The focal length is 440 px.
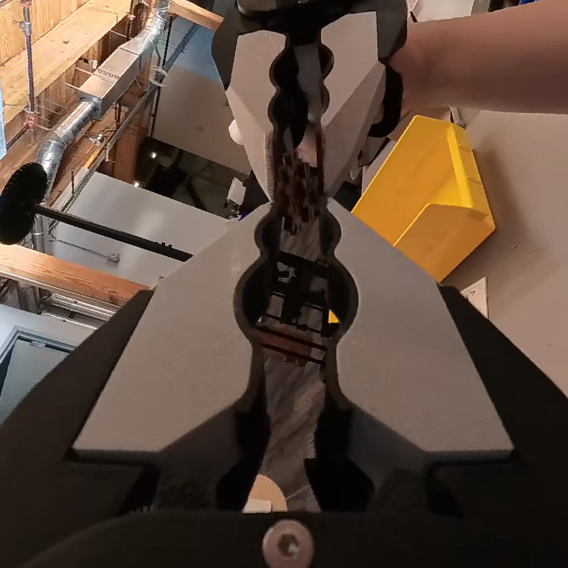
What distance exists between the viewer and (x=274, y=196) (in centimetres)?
14.9

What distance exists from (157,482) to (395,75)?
199 millimetres

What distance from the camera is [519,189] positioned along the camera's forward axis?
1.665ft

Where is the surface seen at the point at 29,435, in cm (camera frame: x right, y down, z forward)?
(-3.8, 2.2, 7.1)

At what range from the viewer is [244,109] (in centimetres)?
17.2

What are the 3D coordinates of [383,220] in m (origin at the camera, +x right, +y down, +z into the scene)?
(0.184, -0.120, 0.781)

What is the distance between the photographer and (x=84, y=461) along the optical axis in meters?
0.067

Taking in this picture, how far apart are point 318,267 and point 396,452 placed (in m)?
2.819

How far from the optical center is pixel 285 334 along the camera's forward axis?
112.74 inches

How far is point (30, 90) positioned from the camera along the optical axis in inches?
144.67

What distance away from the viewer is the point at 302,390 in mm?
3430

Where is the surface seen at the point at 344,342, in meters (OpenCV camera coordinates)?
(0.012, 0.010, 0.083)

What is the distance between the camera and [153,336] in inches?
3.40

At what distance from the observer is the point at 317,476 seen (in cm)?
56.1
